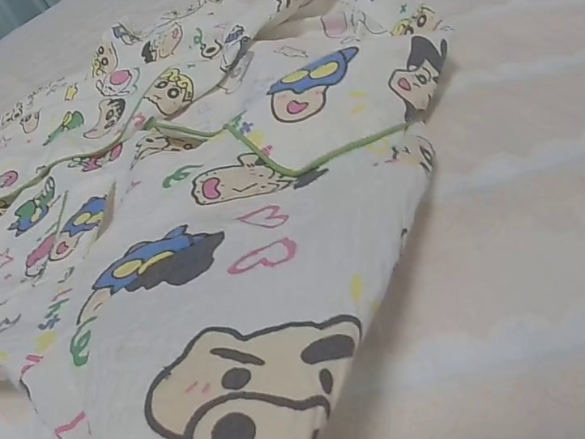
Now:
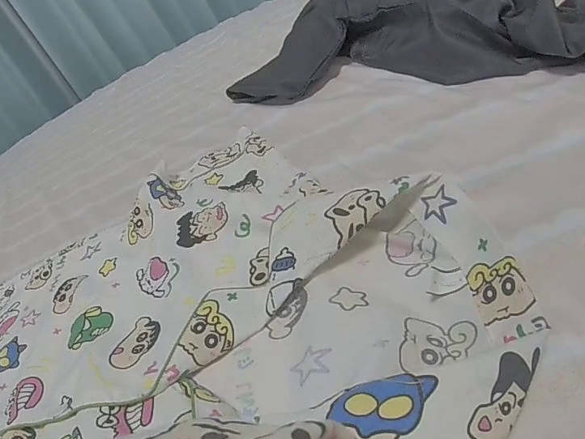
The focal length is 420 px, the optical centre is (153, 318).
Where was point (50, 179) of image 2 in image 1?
[21, 62]
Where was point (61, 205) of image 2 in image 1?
[33, 73]
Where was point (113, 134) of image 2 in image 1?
[84, 19]
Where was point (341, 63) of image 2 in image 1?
out of view
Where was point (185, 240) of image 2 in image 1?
[145, 60]
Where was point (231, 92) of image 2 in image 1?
out of view
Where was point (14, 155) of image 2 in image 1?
out of view
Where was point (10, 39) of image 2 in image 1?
out of view
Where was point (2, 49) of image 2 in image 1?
out of view
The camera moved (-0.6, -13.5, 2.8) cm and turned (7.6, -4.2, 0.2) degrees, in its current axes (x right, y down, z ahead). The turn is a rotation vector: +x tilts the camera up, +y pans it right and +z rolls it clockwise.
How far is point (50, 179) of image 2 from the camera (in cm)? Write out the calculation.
Match in image 1: (21, 62)
Lens distortion: too large to triangulate
Estimated depth ≈ 79.3 cm
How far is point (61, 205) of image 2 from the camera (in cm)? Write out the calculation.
Match in image 1: (33, 73)
Lens distortion: too large to triangulate
Estimated depth ≈ 64.9 cm
